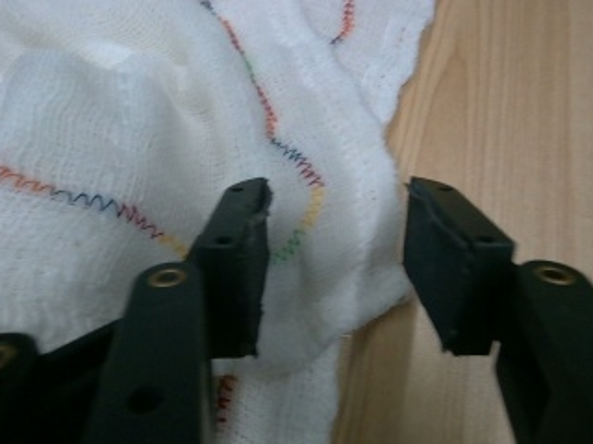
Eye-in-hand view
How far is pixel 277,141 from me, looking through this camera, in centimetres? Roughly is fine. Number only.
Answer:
11
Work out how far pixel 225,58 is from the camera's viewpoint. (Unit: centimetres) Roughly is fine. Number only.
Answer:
12
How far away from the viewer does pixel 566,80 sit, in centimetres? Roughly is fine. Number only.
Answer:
14
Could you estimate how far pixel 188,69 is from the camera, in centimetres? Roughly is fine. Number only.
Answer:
12
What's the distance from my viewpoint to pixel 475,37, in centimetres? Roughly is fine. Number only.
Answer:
14
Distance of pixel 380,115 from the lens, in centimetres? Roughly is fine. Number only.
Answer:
13
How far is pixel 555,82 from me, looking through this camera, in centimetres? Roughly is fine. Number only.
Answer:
14
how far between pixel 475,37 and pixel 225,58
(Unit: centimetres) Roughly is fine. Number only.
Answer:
9
